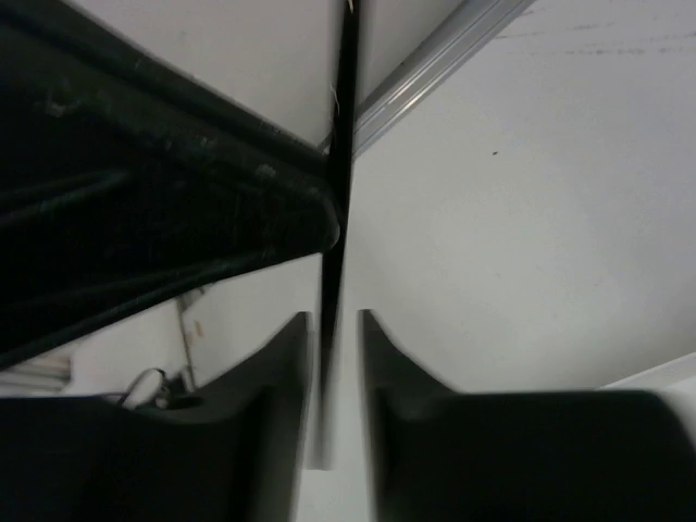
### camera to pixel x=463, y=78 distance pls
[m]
About 0.51 meters.

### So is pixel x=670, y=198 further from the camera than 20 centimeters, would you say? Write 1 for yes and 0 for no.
1

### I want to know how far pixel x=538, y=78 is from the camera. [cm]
About 45 centimeters.

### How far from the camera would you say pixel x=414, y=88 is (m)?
About 0.56 meters.

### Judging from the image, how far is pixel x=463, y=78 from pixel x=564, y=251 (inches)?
About 10 inches.

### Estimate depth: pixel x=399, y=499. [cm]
About 6 centimeters.

